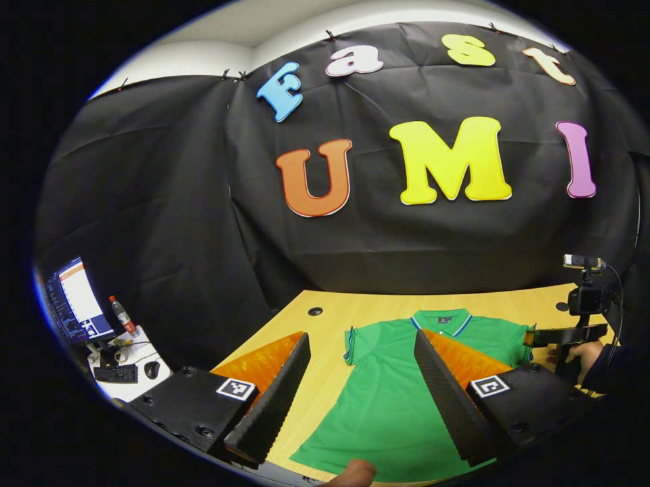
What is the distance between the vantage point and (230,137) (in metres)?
0.858

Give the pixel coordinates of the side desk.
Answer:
[130,358]

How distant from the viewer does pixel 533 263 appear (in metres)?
0.441

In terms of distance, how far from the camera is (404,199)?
0.615m

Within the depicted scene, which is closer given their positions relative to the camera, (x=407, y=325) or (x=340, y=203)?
(x=407, y=325)

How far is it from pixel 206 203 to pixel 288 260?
17.97 inches

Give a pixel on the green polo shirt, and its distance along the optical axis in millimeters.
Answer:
(400, 392), 311 millimeters

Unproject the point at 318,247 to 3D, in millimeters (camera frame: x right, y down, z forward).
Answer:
(-25, 15, 806)

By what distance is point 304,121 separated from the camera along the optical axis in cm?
73.7

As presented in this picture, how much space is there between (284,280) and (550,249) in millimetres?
1047

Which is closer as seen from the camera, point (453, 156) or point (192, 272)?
point (453, 156)

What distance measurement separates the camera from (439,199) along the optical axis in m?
0.563

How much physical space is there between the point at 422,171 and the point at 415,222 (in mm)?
181

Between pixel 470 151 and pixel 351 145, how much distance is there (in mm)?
389

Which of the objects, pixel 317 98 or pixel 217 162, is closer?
pixel 317 98

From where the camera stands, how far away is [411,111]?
1.752ft

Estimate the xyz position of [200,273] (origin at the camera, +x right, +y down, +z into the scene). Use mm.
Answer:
(-527, 133, 794)

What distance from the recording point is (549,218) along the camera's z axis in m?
0.372

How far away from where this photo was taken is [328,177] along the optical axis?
73.2 cm
